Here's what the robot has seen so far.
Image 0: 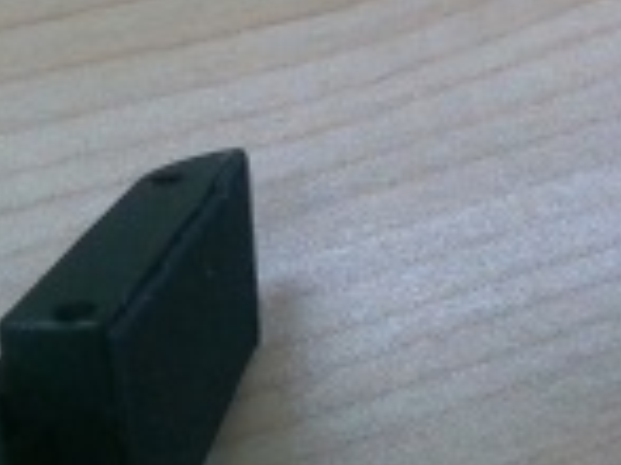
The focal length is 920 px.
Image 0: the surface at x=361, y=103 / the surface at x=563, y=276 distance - 4 cm.
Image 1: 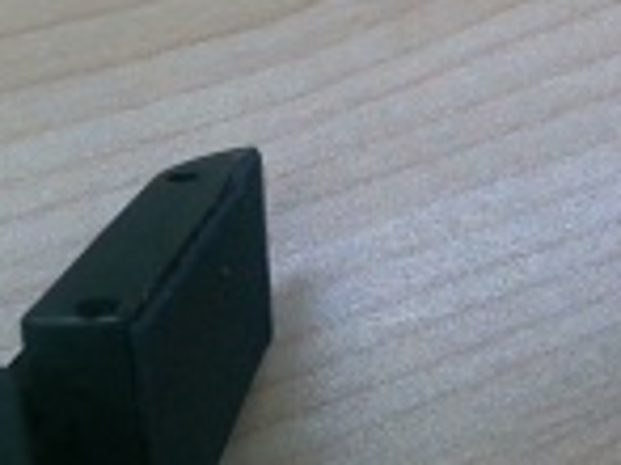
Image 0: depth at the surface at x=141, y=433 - 7 cm.
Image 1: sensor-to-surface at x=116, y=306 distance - 7 cm.
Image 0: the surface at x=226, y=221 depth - 9 cm.
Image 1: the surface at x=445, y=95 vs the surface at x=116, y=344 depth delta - 5 cm.
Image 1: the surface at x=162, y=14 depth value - 13 cm.
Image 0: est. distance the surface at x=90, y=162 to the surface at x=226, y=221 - 4 cm.
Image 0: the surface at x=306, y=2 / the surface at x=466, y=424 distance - 6 cm.
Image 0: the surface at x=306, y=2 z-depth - 13 cm.
